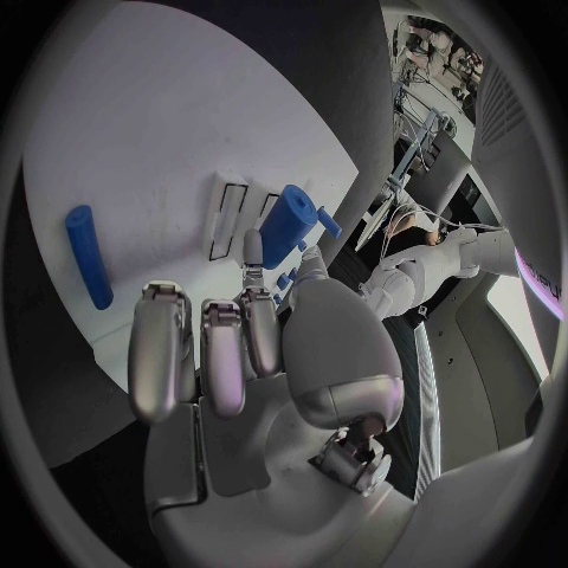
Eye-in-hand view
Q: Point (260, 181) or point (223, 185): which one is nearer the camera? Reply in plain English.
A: In this photo, of point (260, 181) and point (223, 185), the one closer to the camera is point (223, 185).
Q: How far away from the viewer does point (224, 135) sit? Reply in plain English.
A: The estimated depth of point (224, 135) from the camera is 7.9 centimeters.
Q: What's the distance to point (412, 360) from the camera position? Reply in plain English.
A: The camera depth at point (412, 360) is 175.5 centimeters.
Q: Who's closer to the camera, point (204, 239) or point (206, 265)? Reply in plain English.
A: Of the two, point (204, 239) and point (206, 265), the one nearest the camera is point (204, 239).
